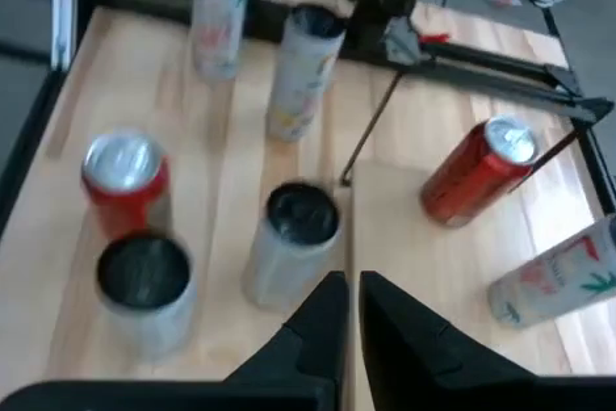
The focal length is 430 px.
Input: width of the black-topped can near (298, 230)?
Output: Close to 5.6 centimetres.
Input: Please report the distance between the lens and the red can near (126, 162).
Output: Somewhere near 32.0 centimetres.
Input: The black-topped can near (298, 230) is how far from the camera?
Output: 29.6 centimetres from the camera.
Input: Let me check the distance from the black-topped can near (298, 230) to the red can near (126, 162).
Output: Around 14.2 centimetres.
